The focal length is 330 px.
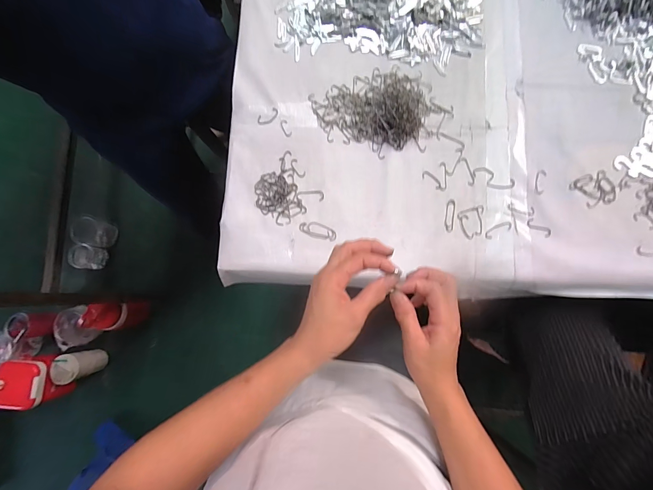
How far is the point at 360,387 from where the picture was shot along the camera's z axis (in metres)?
0.403

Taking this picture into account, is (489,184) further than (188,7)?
No

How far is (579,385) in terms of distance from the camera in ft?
1.655

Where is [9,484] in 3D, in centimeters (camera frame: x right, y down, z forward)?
(-117.6, 88.8, 120.9)

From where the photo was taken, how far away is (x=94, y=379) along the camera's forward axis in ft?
4.098

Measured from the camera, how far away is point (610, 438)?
0.462 metres

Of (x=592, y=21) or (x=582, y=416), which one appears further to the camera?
(x=592, y=21)

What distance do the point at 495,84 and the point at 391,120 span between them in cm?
19.0

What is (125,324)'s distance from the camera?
116.2 centimetres

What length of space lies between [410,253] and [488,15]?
0.430 metres

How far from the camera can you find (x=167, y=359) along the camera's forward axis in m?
1.229

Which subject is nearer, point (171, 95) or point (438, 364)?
point (438, 364)

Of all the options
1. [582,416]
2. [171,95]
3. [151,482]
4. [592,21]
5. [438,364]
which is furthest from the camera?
[171,95]

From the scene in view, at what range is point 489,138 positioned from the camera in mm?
521

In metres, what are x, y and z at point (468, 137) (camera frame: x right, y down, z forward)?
(0.228, -0.173, 0.522)

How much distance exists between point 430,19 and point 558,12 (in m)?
0.216

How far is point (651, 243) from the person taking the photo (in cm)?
48.2

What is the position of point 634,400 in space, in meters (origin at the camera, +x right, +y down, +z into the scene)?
(0.445, 0.226, 0.472)

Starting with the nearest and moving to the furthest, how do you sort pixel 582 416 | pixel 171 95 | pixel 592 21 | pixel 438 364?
pixel 438 364, pixel 582 416, pixel 592 21, pixel 171 95

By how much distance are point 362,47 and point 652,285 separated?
57.8cm

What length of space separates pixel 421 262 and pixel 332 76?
342mm

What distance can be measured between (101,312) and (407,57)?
1147 millimetres

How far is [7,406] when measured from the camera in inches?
42.69
